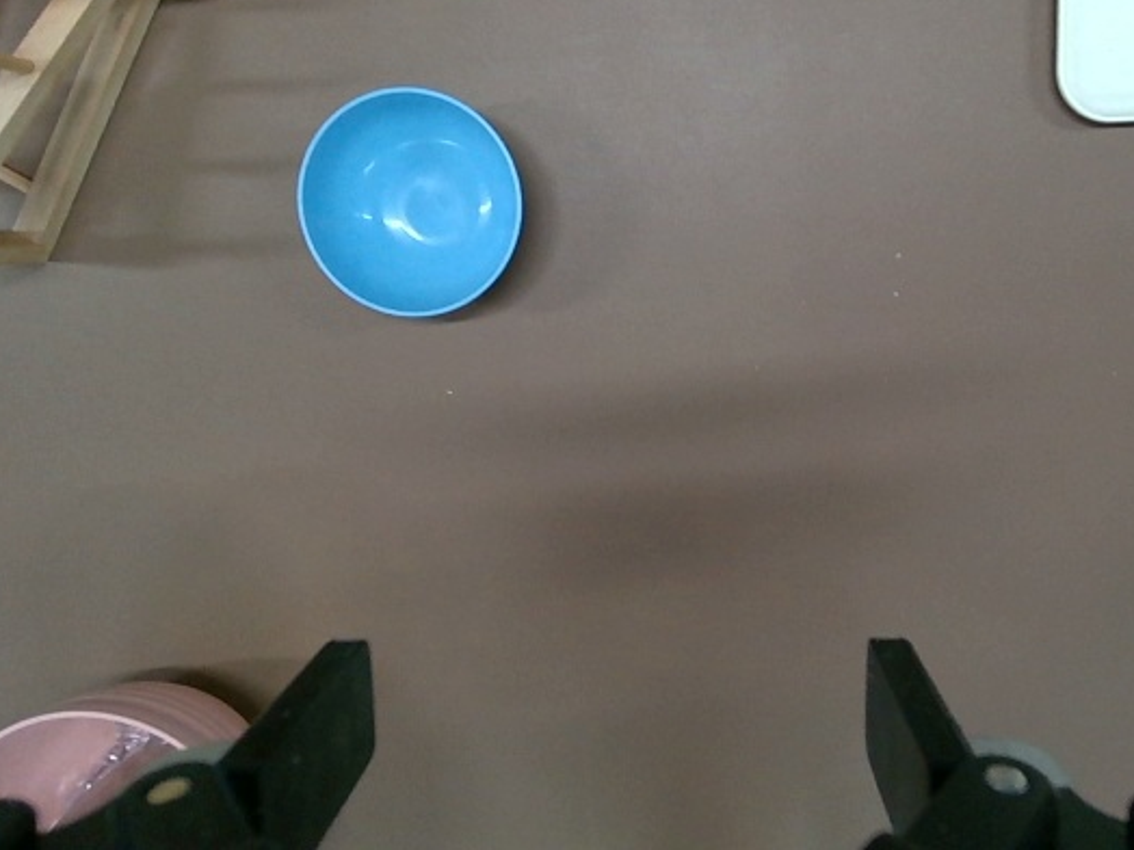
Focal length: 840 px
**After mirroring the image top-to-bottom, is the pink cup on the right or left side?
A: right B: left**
B

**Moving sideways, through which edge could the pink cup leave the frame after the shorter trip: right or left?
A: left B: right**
A

